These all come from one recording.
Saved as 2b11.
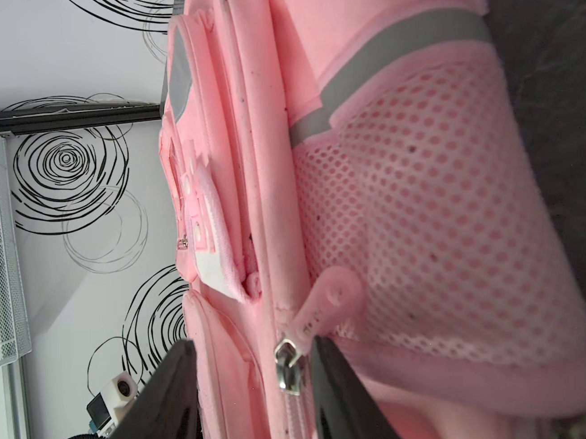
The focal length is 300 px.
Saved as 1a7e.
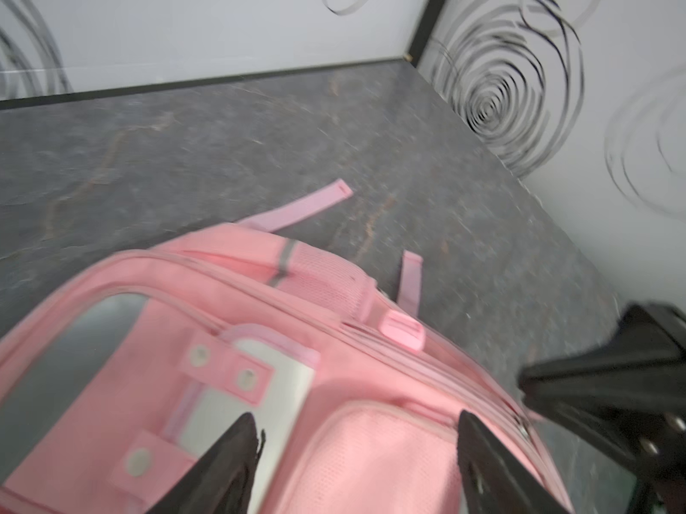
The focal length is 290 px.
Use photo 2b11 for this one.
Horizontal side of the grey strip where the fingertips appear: right
